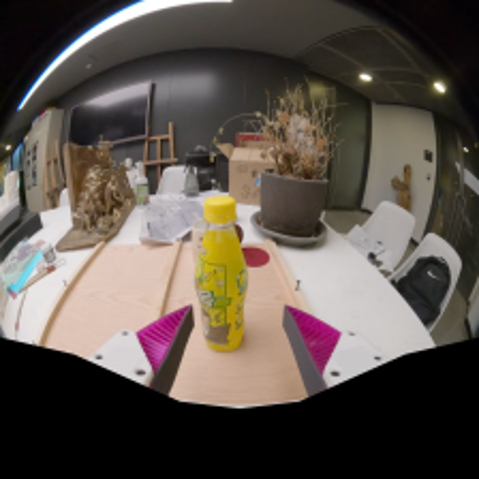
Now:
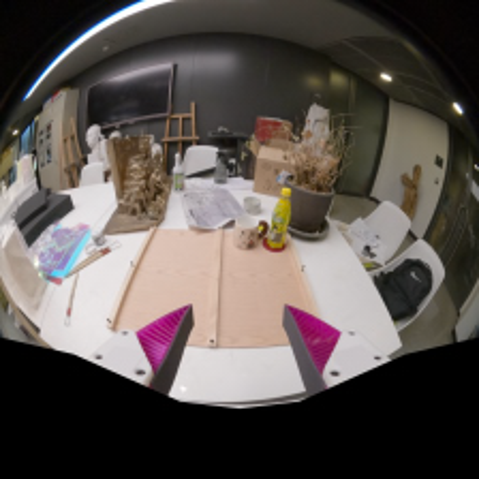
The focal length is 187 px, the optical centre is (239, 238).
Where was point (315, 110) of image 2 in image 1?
[296, 120]
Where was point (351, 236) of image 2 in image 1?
[352, 243]
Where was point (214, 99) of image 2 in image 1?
[192, 118]
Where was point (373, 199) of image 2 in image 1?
[365, 211]
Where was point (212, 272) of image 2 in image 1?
[154, 298]
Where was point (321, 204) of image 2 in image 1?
[313, 195]
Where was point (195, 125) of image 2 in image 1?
[173, 146]
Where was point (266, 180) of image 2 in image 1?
[243, 186]
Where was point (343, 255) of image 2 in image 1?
[351, 262]
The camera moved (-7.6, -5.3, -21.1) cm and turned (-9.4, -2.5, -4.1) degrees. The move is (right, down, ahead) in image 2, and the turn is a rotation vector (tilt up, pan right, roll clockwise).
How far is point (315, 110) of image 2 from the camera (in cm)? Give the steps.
In image 1: (296, 120)
Lens distortion: too large to triangulate
Depth by eye ≈ 177.8 cm
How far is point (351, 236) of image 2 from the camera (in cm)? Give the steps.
In image 1: (352, 243)
Lens distortion: too large to triangulate
Depth by eye ≈ 128.7 cm
